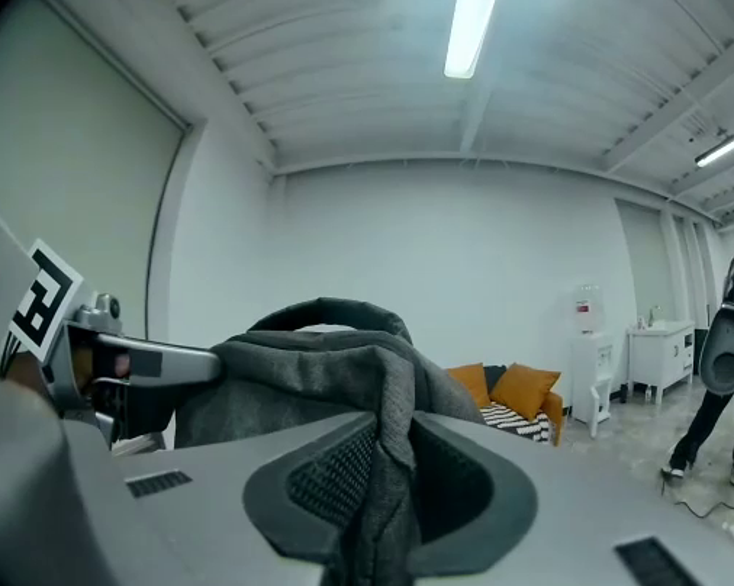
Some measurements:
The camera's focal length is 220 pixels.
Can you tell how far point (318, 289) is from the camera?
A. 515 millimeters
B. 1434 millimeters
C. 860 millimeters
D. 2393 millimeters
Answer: D. 2393 millimeters
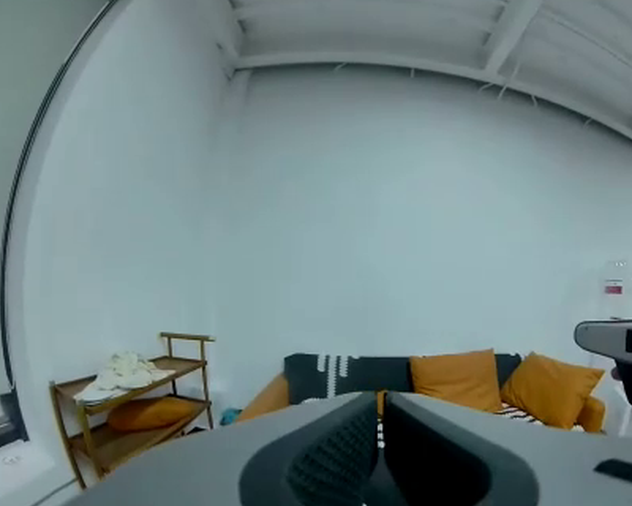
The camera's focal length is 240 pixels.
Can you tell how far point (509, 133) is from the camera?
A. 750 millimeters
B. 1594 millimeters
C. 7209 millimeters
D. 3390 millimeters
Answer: B. 1594 millimeters
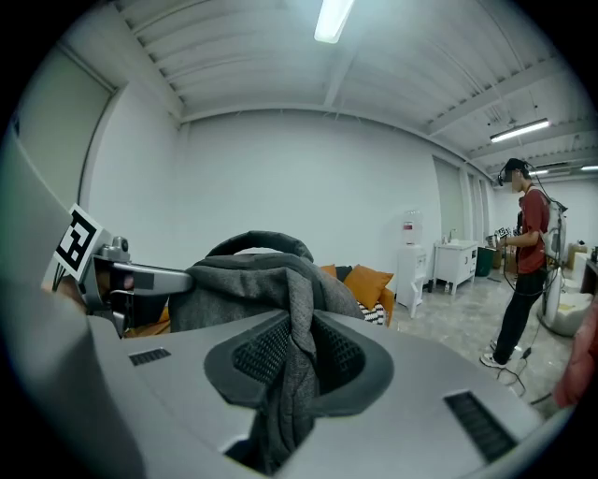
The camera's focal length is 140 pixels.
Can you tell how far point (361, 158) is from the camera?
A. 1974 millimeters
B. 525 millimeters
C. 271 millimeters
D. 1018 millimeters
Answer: A. 1974 millimeters
